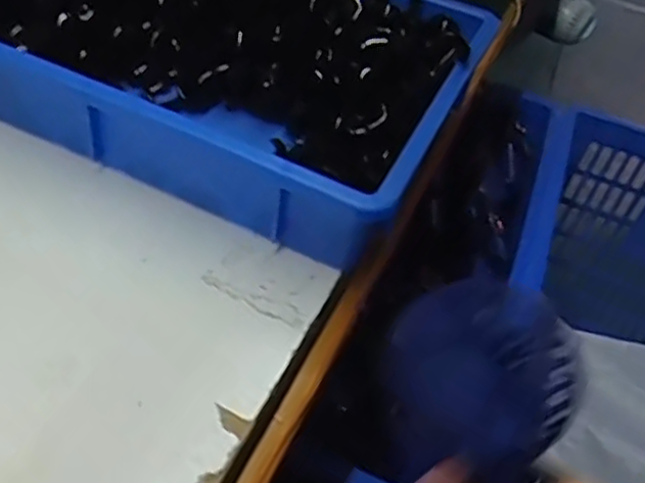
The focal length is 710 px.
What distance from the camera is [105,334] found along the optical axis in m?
0.432

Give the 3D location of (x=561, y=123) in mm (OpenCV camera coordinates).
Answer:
(350, -175, 1047)

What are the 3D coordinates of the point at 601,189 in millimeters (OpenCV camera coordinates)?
(428, -81, 1106)

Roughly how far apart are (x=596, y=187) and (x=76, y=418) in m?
0.922

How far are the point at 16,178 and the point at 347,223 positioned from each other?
249 millimetres

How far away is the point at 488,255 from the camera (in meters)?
0.837

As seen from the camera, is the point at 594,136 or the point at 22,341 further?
the point at 594,136

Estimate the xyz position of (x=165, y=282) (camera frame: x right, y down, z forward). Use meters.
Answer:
(-0.103, 0.026, 0.468)

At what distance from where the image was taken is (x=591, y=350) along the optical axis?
4.063 feet

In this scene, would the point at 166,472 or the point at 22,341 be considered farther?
the point at 22,341

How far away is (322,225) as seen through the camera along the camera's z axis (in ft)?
1.490

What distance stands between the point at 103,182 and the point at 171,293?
0.115m

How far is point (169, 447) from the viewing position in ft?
1.271

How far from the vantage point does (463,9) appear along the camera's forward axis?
61.9 centimetres

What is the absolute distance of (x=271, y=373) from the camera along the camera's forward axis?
0.424m

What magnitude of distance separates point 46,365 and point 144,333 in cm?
5.8

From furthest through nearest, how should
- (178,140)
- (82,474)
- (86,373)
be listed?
(178,140), (86,373), (82,474)

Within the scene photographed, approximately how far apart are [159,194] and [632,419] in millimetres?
952

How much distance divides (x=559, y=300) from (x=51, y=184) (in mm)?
962

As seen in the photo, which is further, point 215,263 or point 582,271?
point 582,271

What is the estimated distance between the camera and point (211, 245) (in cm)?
49.2

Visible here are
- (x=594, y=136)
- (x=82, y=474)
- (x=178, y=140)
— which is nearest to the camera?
(x=82, y=474)

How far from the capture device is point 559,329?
1.220 meters
